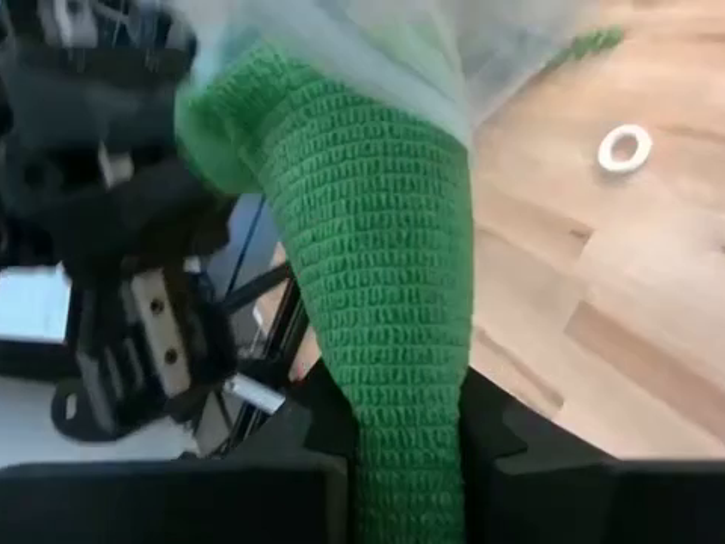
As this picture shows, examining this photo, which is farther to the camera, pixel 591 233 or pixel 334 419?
pixel 591 233

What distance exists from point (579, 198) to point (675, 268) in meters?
0.100

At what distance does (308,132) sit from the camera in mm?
79

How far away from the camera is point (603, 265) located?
402 millimetres

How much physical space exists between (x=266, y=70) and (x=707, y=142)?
38.5 cm

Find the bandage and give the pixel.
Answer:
[379, 257]

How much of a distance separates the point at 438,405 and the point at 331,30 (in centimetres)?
6.1

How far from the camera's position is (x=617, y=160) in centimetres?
40.4

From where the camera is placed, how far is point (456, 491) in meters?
0.070

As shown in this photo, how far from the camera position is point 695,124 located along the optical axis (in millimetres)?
364

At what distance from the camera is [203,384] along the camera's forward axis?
0.186 metres

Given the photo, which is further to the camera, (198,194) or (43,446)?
(43,446)

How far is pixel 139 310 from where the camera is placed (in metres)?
0.165

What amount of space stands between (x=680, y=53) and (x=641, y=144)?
2.82 inches

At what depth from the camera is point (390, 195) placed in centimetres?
7.5

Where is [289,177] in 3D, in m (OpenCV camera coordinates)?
(-0.012, -0.016, 0.081)

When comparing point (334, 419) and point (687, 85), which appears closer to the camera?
point (334, 419)

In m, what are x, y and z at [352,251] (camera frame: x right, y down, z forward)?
(-0.002, -0.003, 0.075)
